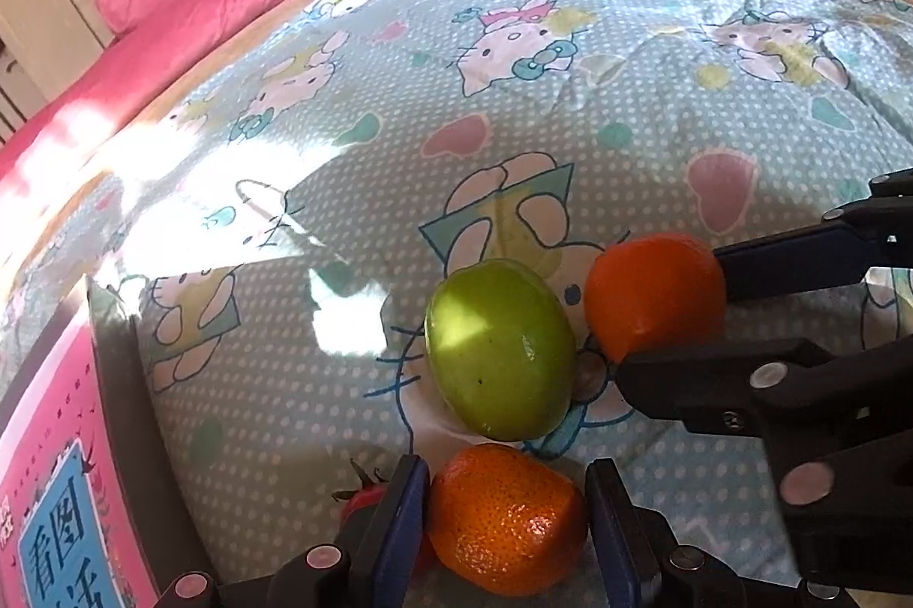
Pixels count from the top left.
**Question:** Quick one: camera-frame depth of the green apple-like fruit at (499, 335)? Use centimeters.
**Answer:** 11.9cm

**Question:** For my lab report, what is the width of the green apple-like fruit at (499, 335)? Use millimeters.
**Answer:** 39mm

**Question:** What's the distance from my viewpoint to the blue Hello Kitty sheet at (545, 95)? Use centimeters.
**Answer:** 19.7cm

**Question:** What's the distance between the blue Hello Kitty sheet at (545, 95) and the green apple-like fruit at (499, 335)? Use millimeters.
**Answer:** 143mm

